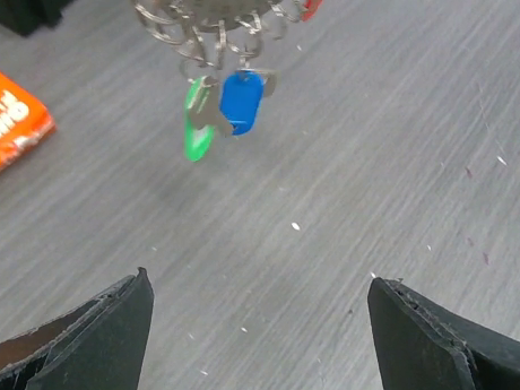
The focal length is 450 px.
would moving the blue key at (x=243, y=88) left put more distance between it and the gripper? Yes.
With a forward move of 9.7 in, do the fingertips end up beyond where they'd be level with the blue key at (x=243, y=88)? Yes.
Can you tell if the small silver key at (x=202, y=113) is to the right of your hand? No.
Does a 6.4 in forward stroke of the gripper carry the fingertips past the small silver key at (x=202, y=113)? Yes.
